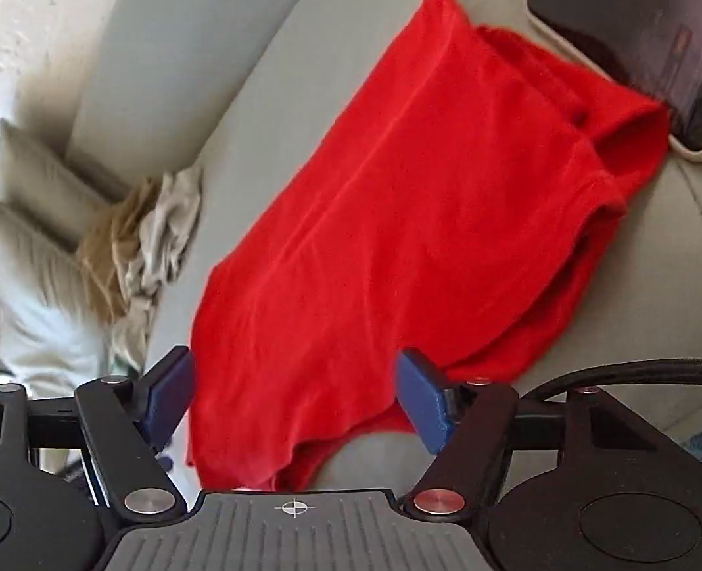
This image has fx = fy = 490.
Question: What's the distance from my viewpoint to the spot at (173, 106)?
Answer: 0.777 meters

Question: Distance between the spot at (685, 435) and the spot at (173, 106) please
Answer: 0.851 meters

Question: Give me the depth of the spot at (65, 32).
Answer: 0.743 meters

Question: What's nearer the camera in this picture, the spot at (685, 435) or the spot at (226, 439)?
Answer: the spot at (685, 435)

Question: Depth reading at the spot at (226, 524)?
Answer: 0.054 meters

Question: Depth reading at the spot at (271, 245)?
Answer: 0.453 meters

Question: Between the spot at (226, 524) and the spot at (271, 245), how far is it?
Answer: 0.409 meters

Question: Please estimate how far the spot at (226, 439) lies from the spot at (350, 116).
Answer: 0.288 meters

